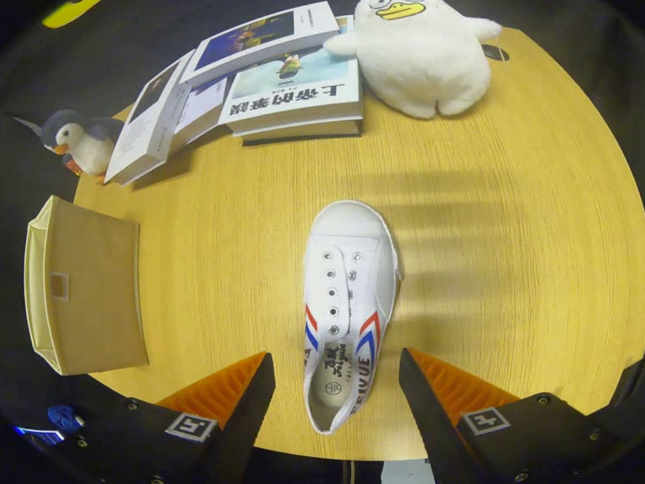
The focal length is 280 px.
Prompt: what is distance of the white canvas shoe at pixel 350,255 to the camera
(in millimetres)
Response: 236mm.

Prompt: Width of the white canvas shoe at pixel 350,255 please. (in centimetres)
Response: 7.5cm.

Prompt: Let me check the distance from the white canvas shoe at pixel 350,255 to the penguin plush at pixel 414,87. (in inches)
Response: 8.3in.

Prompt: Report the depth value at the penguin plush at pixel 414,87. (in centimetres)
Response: 23.2cm.

